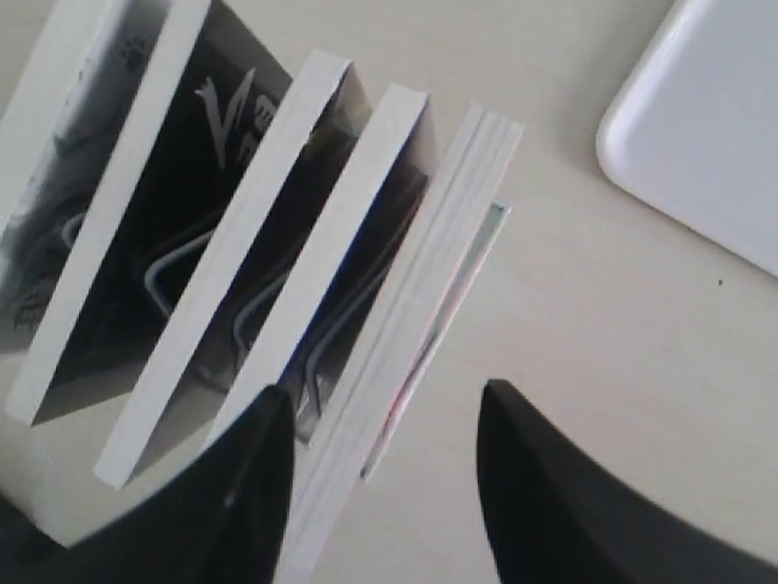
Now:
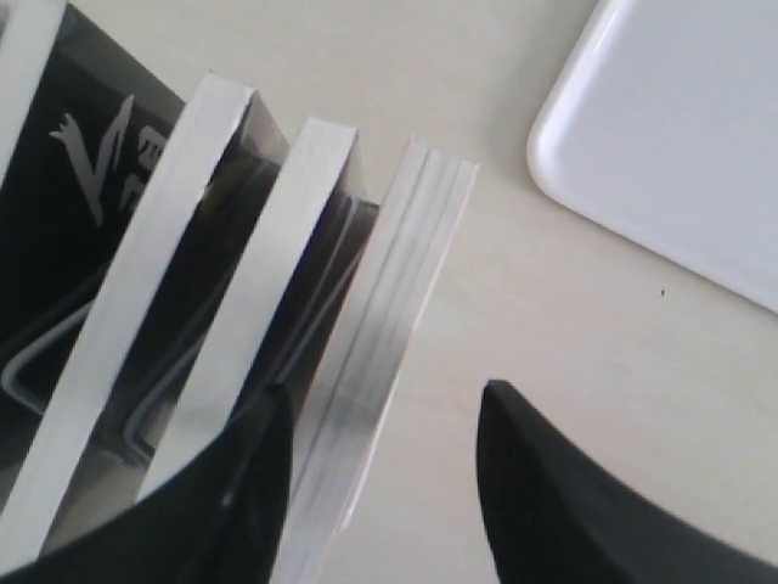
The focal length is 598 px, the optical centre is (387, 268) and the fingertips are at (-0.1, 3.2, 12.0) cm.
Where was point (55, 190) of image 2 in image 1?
[193, 136]
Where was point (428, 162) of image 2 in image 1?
[483, 122]
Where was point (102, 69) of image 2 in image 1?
[234, 48]
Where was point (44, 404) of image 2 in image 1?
[171, 310]
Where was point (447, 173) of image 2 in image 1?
[498, 132]
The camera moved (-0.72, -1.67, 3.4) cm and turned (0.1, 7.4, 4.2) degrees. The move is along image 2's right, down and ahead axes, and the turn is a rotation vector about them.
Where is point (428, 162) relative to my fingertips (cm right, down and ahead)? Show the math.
Match in image 1: (483, 122)
Lens distortion: small
With the camera's turn undone = (483, 122) rotated by (-0.1, -7.4, -4.2) degrees = (394, 121)
Shift in y = 121 − 162 = -41 px
Pixels from centre = 121 − 268 = -147 px
Depth = (focal length × move down − pixels from centre × move ahead) / shift = (598 × (-1.67) − (-147) × 3.4) / (-41) = (-998.66 − (-499.8)) / (-41) = -498.86 / (-41) = 12.2 cm
Right of the camera = (x − centre x) × depth / focal length = (428 − 387) × 12.2 / 598 = 0.8 cm
Down from the camera = (y − centre y) × depth / focal length = (162 − 268) × 12.2 / 598 = -2.2 cm
Offset = (right, down, depth) − fingertips = (0.8, -2.2, 12.2) − (-0.1, 3.2, 12.0) = (0.9, -5.4, 0.2) cm
Would closing now pinch that exact spot? no
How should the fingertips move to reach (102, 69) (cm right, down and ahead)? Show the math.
Match in image 1: (234, 48)
Lens distortion: small
With the camera's turn undone = (234, 48) rotated by (-0.1, -7.4, -4.2) degrees = (132, 55)
Shift in x = 132 − 102 = 30 px
Pixels from centre = 132 − 387 = -255 px
Depth = (focal length × move right − pixels from centre × move ahead) / shift = (598 × (-0.72) − (-255) × 3.4) / 30 = (-430.56 − (-867)) / 30 = 436.44 / 30 = 14.5 cm
Right of the camera ≈ -6.8 cm
Down from the camera ≈ -4.7 cm
Offset = (right, down, depth) − fingertips = (-6.8, -4.7, 14.5) − (-0.1, 3.2, 12.0) = (-6.7, -7.9, 2.5) cm
Would closing now pinch that exact spot? no
